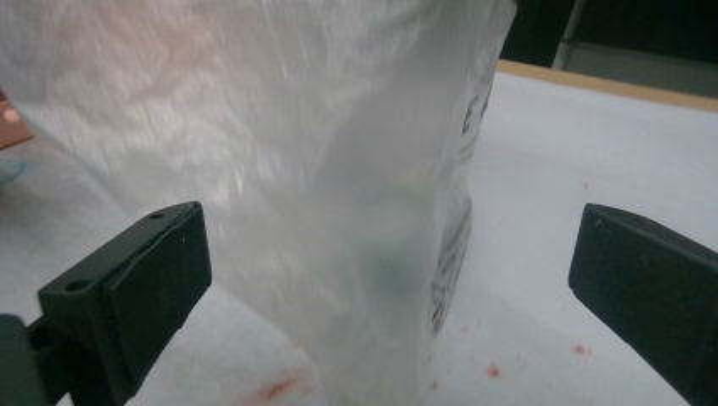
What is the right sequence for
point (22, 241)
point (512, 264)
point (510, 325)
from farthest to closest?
point (22, 241) > point (512, 264) > point (510, 325)

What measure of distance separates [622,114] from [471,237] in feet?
0.68

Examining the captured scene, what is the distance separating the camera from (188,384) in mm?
145

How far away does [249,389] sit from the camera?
0.14m

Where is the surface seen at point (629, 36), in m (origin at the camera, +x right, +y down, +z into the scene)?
(0.956, -0.589, 1.290)

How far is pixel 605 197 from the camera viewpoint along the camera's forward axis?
221 millimetres

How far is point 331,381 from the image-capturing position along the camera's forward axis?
13.8cm

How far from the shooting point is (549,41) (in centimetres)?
144.7

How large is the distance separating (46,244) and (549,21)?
5.512ft

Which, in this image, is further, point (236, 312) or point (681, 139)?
point (681, 139)

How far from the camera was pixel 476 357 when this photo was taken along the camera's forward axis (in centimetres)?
14.7

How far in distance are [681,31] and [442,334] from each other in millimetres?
1612

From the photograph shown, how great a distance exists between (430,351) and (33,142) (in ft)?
1.12

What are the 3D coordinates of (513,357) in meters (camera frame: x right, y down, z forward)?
(0.062, 0.062, 0.146)

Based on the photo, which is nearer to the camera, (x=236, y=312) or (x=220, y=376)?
(x=220, y=376)

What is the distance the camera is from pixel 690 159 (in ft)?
0.83

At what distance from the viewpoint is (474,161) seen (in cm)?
25.3

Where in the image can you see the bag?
[339, 170]
